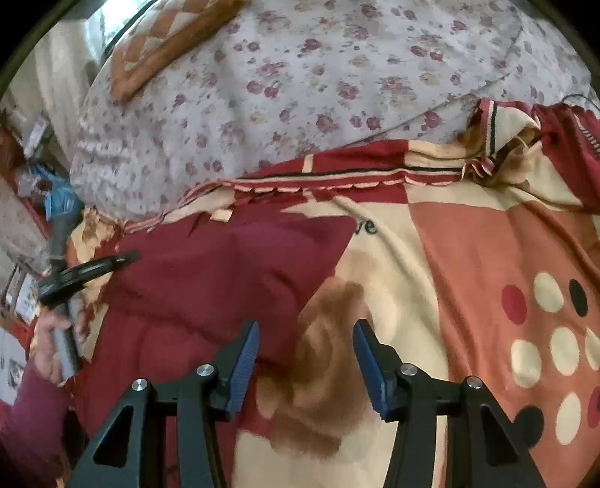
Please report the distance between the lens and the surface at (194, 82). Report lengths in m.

0.281

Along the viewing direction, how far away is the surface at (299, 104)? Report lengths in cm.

27.2

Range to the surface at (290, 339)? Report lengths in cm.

16.8

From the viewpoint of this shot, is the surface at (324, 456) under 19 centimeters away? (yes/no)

Yes

